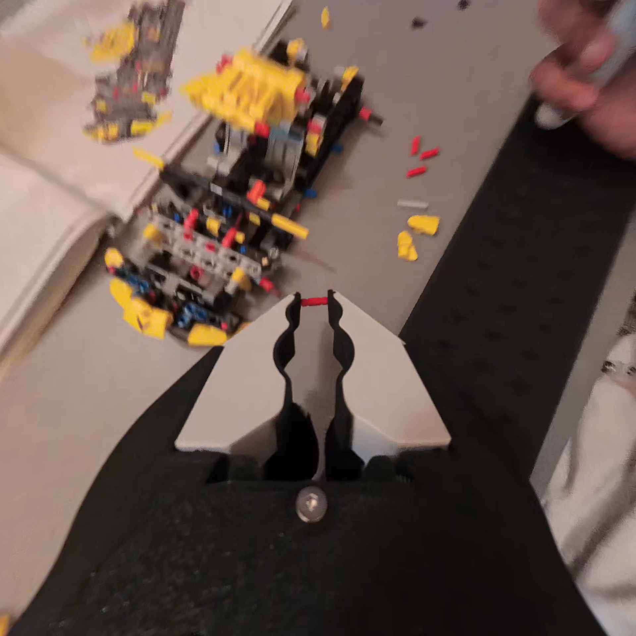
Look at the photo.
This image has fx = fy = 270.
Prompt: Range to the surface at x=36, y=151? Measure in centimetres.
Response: From where the picture was taken, the surface at x=36, y=151 is about 20.0 centimetres away.

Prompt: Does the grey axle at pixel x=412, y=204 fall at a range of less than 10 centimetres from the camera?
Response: nope

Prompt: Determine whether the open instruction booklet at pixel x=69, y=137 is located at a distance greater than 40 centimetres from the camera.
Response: nope

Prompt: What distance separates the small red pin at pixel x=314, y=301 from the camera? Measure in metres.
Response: The distance from the camera to the small red pin at pixel x=314, y=301 is 0.153 metres.

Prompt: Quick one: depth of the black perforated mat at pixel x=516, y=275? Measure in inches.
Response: Looking through the camera, the black perforated mat at pixel x=516, y=275 is about 7.0 inches away.

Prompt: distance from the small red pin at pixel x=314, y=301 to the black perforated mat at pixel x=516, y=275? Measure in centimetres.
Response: From the small red pin at pixel x=314, y=301 to the black perforated mat at pixel x=516, y=275 it is 13.9 centimetres.

